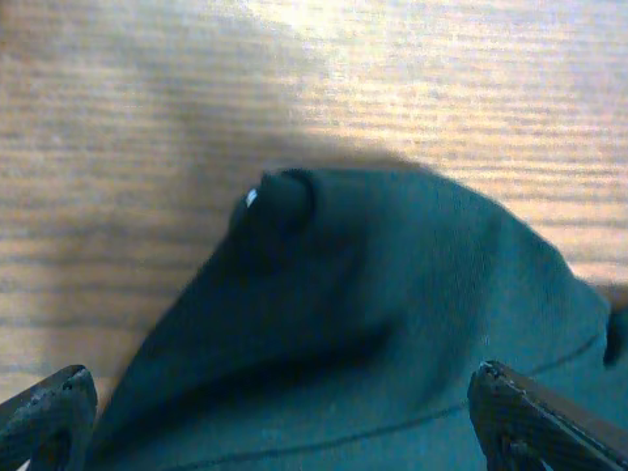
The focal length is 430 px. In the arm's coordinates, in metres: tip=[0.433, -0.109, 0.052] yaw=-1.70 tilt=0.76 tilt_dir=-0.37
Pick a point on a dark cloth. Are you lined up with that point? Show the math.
Dark cloth: at (376, 281)
Going straight down, the gripper lands at: (246, 375)
Gap right in the image ≈ 0.048 m
Gap up in the image ≈ 0.033 m
Image right, in the arm's axes = (cos(yaw), sin(yaw)) = (cos(-1.70), sin(-1.70)) = (-0.129, -0.992)
Image up, in the arm's axes = (-sin(yaw), cos(yaw)) = (0.992, -0.129)
Move = gap right × image right + gap up × image up = 0.048 × (-0.129, -0.992) + 0.033 × (0.992, -0.129) = (0.027, -0.052) m
Goal = tip + move = (0.433, -0.109) + (0.027, -0.052) = (0.460, -0.161) m
Distance to move = √(0.027² + (-0.052)²) = 0.059 m
Lined up (within 0.02 m)? 0.059 ≥ 0.02, so no
